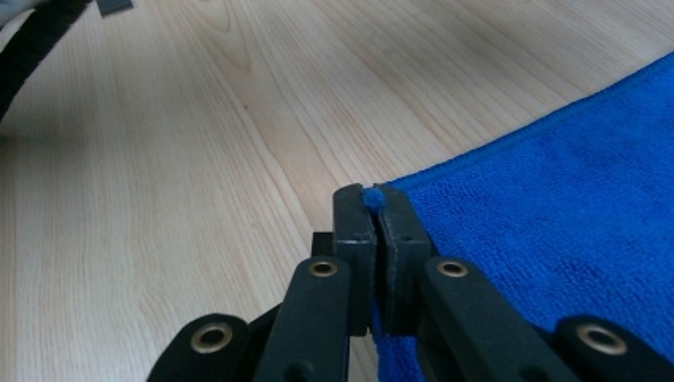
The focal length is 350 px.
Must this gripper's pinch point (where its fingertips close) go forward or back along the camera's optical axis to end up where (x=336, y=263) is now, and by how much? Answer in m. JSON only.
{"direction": "back", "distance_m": 0.041}

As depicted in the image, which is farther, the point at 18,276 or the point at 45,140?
the point at 45,140

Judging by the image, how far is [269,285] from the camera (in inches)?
4.86

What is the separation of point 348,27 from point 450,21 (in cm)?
5.8

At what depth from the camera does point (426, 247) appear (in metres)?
0.076

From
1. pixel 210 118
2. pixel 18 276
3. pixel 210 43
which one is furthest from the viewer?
pixel 210 43

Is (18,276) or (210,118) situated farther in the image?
(210,118)

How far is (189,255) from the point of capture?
5.19 inches

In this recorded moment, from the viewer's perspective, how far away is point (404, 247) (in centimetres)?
7.5

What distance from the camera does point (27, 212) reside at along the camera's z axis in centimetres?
14.8

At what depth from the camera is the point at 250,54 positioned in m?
0.193

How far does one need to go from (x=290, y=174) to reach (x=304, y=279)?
0.086m

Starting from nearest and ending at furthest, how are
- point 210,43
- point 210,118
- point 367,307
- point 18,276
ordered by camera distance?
point 367,307
point 18,276
point 210,118
point 210,43

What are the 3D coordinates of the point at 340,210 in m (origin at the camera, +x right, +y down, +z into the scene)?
(0.001, 0.005, 0.091)

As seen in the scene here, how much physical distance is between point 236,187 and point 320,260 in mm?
85

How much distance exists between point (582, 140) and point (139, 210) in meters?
0.190

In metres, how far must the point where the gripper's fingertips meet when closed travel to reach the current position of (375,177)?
0.035

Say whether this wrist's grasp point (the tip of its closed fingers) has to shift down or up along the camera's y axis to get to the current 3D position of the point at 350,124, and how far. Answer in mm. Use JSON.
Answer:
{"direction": "up", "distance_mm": 37}

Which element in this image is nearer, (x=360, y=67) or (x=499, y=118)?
(x=499, y=118)

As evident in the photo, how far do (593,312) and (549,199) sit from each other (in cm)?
5.4

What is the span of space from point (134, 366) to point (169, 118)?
112mm

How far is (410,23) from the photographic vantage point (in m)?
0.198

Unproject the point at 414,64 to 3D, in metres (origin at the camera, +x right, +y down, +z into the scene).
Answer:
(0.040, -0.065, 0.179)

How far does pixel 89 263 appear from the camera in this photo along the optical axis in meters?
0.133

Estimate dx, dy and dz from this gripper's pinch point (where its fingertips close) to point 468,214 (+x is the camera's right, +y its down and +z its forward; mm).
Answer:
(41, 2, 17)

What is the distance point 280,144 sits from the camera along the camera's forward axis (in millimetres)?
157

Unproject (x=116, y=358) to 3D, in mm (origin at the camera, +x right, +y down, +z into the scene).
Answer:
(-73, 56, 114)
